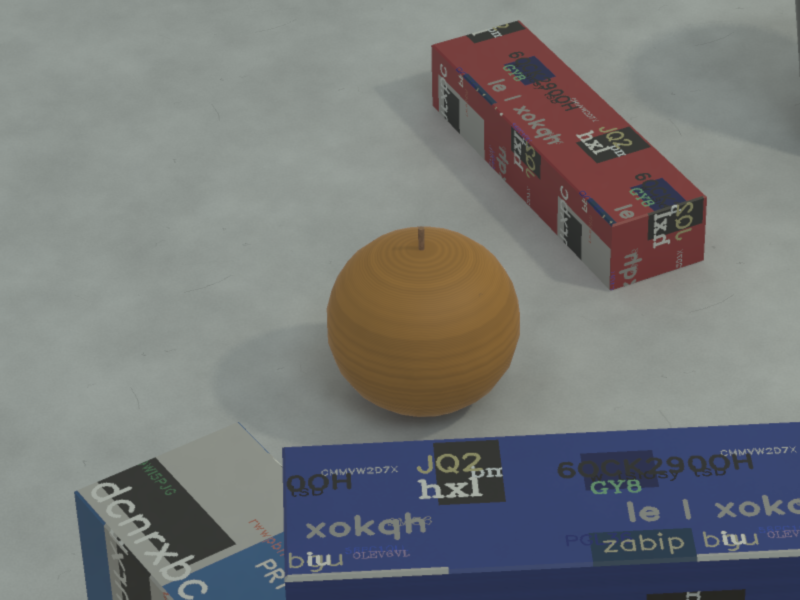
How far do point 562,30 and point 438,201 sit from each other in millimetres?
162

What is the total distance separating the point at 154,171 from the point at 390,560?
25.54 inches

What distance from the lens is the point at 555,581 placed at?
63.8 cm

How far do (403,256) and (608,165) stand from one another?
15.3cm

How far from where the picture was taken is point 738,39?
53.05 inches

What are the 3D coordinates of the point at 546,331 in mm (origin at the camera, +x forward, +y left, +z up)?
(1159, -63, -14)

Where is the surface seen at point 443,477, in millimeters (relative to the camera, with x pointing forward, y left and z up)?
(662, -11, -43)

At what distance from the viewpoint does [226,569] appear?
81.4 cm

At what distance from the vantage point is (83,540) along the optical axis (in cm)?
85.5

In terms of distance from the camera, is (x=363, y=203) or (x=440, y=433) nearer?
(x=440, y=433)

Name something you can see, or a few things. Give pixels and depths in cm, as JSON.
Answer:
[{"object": "box", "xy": [569, 155], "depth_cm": 120.3}]

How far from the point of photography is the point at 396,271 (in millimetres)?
1076

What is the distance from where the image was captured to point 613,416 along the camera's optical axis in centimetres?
111.2

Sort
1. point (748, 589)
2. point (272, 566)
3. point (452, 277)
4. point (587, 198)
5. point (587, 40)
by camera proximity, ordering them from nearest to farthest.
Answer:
point (748, 589), point (272, 566), point (452, 277), point (587, 198), point (587, 40)

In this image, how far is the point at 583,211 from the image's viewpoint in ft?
3.88

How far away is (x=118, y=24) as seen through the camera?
1374 millimetres

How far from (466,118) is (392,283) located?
21.5 cm

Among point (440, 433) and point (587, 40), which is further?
point (587, 40)
